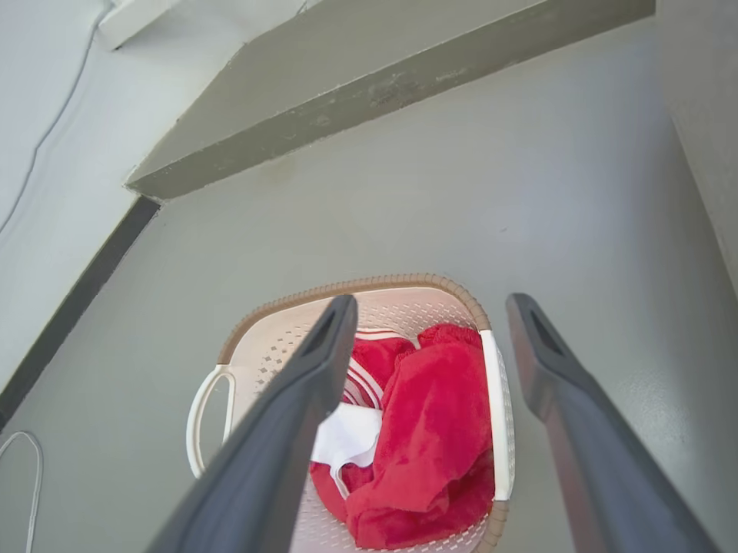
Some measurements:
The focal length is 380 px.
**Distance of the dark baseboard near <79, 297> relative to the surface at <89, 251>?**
Around 10.7cm.

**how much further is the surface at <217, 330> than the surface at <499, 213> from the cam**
19.5cm behind.

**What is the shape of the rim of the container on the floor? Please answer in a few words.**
A rectangle with rounded corners

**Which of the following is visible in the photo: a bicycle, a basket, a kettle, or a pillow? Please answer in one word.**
Basket

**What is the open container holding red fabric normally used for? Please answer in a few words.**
Holding laundry or household items

